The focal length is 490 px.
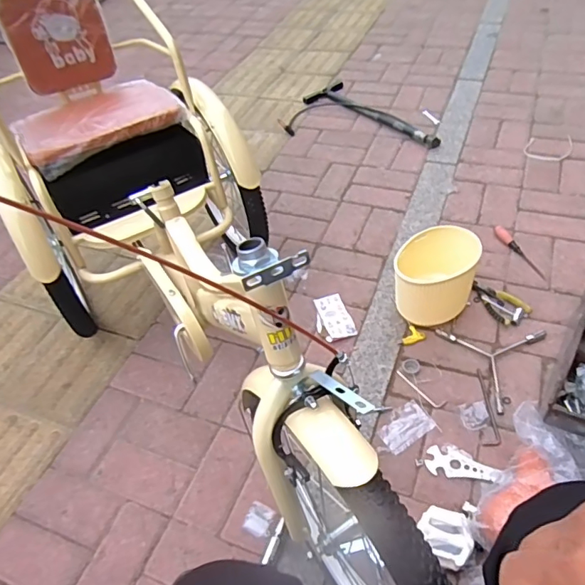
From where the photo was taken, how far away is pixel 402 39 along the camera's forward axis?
2.08 m

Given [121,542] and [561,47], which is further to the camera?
[561,47]

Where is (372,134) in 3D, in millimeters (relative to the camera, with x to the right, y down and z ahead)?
(270, -534, 1662)

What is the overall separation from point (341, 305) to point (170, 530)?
61.0 cm

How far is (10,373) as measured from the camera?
1140 millimetres

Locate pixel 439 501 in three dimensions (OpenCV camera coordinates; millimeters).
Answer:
(264, 375, 887)

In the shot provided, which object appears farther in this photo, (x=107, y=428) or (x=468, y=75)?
(x=468, y=75)

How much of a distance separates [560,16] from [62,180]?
2.14 meters

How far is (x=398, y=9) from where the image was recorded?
2280 mm

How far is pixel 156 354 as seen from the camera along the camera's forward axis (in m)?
1.15

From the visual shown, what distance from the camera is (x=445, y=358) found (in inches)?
43.05

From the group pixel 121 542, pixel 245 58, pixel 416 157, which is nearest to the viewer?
pixel 121 542

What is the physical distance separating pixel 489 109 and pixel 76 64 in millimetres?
1313

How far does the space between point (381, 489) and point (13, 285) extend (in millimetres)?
1185

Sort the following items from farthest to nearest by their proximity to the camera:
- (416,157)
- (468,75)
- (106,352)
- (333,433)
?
(468,75)
(416,157)
(106,352)
(333,433)

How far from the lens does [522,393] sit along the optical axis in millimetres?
1013

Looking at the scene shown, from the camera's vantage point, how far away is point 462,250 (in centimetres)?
111.7

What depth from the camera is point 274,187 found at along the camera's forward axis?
1.52 meters

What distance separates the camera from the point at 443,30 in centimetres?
208.0

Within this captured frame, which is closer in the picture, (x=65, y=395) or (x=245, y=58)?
(x=65, y=395)

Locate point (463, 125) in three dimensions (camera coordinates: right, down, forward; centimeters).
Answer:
(57.1, -55.7, 164.5)

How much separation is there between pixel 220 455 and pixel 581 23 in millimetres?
2192

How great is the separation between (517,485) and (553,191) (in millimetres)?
925
